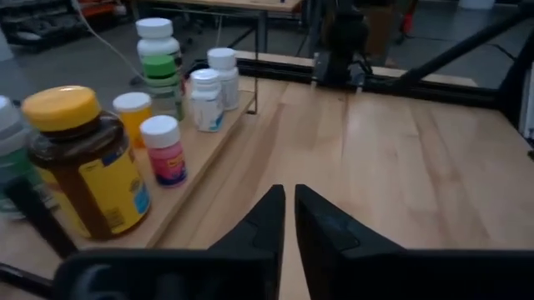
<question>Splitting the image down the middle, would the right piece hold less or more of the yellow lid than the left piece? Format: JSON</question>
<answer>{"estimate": "less"}</answer>
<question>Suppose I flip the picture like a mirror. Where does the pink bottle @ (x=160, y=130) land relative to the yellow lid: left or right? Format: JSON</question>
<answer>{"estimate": "left"}</answer>
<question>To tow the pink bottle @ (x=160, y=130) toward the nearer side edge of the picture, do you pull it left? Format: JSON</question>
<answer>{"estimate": "yes"}</answer>
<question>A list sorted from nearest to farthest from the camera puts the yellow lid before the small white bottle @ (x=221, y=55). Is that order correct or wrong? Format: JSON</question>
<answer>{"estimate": "correct"}</answer>
